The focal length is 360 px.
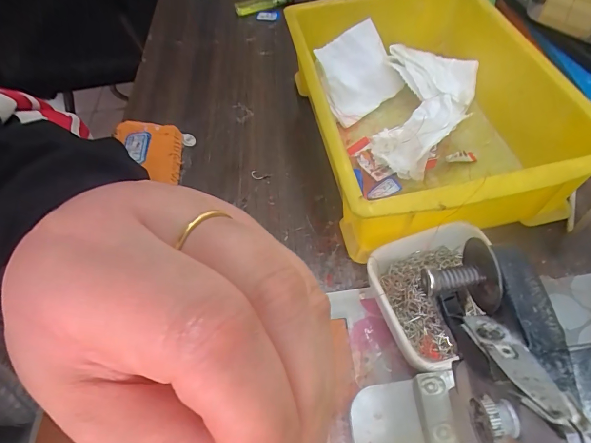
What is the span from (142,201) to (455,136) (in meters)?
0.276

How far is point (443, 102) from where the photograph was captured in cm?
30.7

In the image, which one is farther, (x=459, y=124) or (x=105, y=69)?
(x=105, y=69)

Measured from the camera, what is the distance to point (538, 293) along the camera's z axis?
103mm

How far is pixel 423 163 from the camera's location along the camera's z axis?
0.284 meters

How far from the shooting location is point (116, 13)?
717 millimetres

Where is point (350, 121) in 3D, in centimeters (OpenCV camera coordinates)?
(5.2, -9.4, 33.6)

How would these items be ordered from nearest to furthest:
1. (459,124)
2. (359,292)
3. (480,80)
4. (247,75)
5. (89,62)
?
(359,292), (459,124), (480,80), (247,75), (89,62)

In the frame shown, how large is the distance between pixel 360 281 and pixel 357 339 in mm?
42

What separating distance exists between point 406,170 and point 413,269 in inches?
3.33

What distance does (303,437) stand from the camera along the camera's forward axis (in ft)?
0.265

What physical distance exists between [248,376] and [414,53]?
14.37 inches

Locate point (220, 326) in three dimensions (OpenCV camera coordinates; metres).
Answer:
(-0.013, 0.019, 0.066)

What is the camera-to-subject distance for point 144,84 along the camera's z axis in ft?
1.383

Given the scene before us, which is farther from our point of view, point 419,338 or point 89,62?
point 89,62

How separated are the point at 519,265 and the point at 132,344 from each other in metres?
0.106

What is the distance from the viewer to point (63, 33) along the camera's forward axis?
31.73 inches

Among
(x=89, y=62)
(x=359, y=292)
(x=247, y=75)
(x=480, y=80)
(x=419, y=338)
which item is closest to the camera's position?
(x=419, y=338)

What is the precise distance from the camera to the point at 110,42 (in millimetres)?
783

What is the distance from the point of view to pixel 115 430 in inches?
3.72

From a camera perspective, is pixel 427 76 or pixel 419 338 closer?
pixel 419 338

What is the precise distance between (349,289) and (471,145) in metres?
0.168

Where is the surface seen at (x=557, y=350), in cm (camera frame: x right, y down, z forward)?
(7.2, 3.5, 9.6)
